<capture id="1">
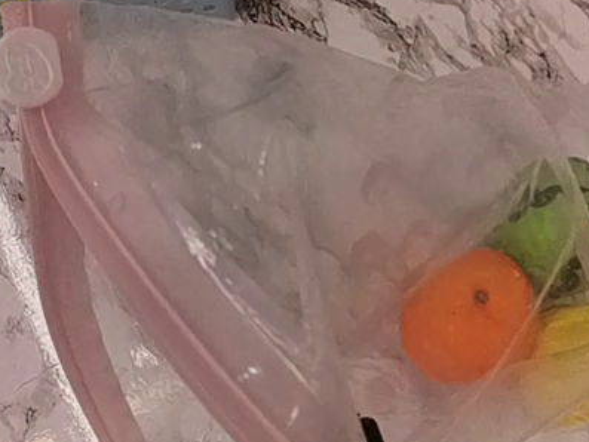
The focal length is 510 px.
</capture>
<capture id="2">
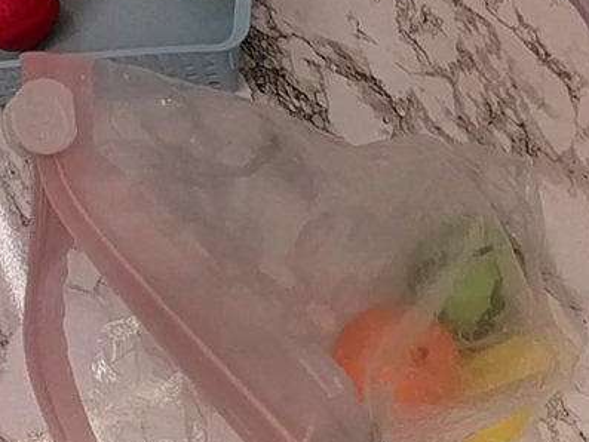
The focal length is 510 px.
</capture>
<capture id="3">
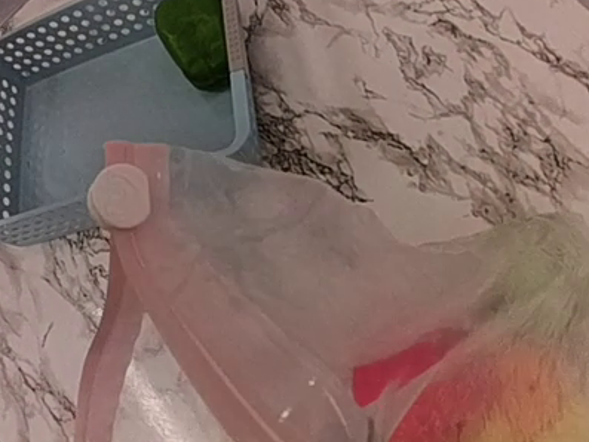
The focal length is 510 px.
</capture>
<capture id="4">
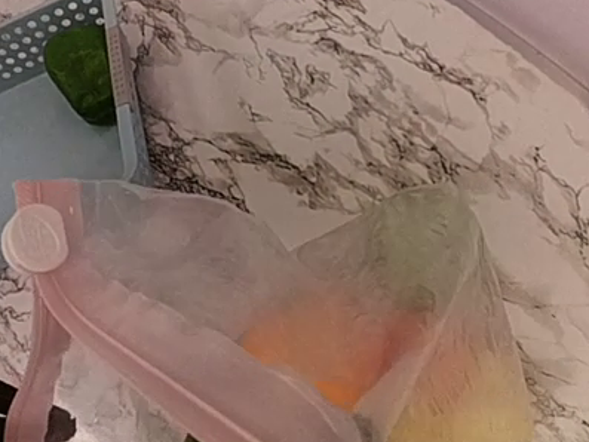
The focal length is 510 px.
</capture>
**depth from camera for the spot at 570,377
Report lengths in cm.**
34.7 centimeters

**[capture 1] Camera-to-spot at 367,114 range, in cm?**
33.8 centimeters

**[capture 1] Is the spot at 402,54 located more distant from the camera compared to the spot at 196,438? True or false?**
True

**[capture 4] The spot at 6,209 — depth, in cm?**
43.5 centimeters

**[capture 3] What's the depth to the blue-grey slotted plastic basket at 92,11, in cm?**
44.1 centimeters

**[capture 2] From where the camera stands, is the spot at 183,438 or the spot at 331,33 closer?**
The spot at 183,438

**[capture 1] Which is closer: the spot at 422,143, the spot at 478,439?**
The spot at 478,439

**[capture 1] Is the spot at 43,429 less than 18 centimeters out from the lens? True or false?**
False

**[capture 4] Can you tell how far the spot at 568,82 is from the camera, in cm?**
41.2 centimeters

